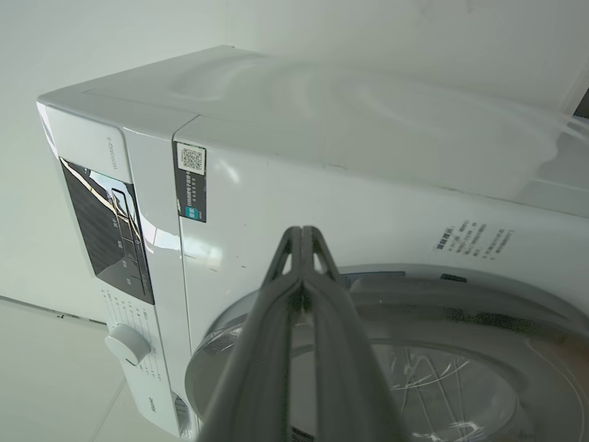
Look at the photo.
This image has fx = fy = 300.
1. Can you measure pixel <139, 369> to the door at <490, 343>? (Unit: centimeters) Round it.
43
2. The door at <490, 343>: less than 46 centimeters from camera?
yep
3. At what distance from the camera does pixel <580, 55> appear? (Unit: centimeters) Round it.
61
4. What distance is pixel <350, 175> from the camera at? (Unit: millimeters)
221
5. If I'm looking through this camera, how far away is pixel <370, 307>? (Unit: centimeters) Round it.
23
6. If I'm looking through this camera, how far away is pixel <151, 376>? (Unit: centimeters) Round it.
42
